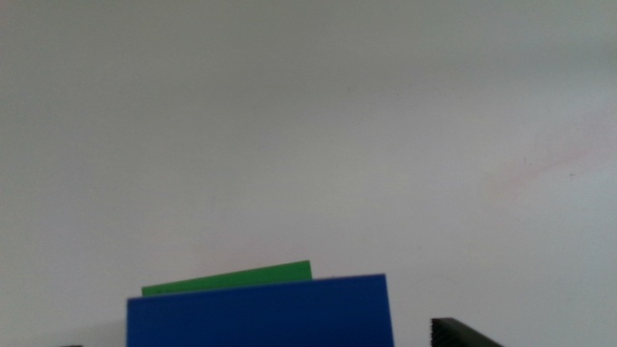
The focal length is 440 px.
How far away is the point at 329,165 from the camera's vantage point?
0.225 metres

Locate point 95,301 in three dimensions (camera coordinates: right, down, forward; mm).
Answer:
(-109, 63, 221)

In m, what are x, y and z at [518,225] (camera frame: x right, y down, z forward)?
(0.102, 0.025, 0.219)

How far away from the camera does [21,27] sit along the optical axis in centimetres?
23.8

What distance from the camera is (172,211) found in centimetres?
22.5

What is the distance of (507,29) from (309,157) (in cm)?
12.2

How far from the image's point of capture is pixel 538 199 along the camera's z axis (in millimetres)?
220

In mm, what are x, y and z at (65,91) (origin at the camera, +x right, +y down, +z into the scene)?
(-132, -45, 233)

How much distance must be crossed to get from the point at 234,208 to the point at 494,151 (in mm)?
135

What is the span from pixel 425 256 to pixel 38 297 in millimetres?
196

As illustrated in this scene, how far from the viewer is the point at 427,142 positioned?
8.81 inches

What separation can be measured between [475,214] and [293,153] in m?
0.097

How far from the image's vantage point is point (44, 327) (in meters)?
0.218

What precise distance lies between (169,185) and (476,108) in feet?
0.536

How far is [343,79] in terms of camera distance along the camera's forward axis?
0.749 ft

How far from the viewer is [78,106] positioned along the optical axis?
0.232 metres

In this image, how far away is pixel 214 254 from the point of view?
0.222 m

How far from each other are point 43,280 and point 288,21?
183mm
